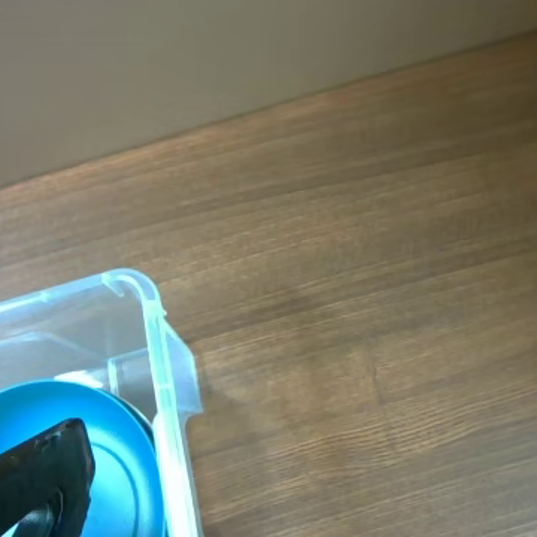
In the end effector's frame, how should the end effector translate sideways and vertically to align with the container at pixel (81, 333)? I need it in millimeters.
Move the gripper 196 millimeters to the left and 129 millimeters down.
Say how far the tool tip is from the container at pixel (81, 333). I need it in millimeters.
336 millimeters.
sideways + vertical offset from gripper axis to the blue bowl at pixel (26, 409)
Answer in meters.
To line the gripper up with the blue bowl at pixel (26, 409) in its own frame, it should move 0.240 meters to the left and 0.183 meters down.
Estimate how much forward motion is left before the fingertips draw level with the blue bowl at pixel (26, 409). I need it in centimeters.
21.8 centimeters ahead.
